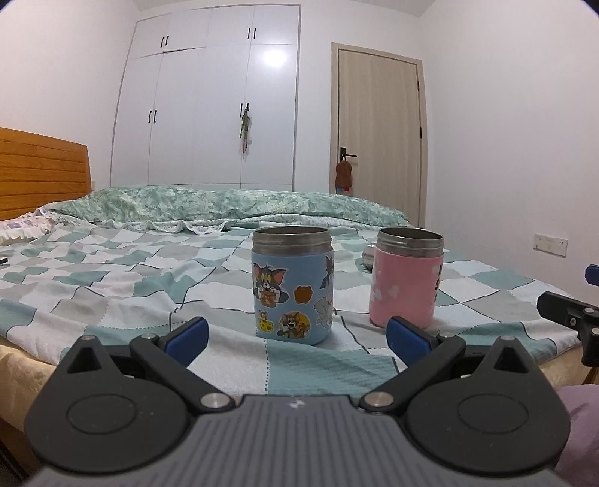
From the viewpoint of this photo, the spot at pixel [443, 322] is 0.30 meters away.
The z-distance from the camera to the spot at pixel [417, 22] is 2.06 meters.
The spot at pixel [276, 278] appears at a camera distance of 0.25 meters.
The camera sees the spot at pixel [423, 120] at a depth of 2.28 meters.
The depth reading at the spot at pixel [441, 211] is 2.21 meters.
